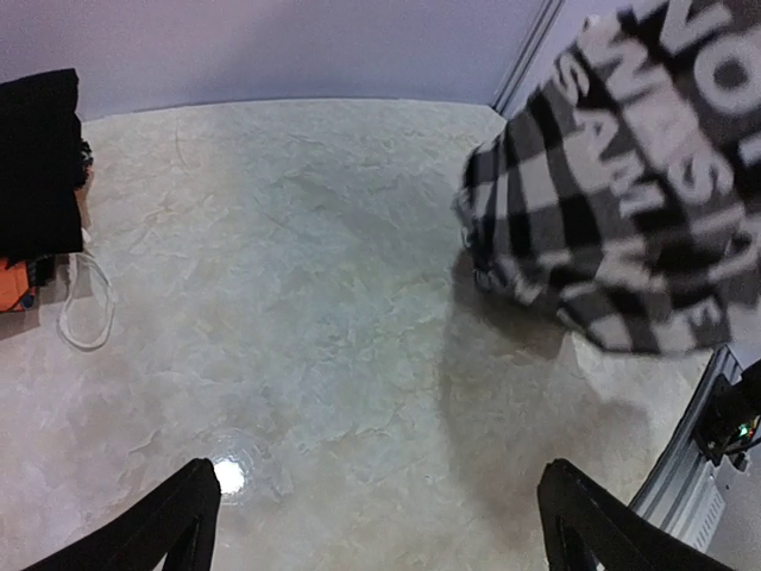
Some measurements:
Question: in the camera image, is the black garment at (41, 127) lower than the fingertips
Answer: no

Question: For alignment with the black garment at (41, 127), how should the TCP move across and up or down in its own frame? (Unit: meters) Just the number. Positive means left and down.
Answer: 0.307, -0.102

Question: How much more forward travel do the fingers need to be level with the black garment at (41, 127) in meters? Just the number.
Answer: 0.232

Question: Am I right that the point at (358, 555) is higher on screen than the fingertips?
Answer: no

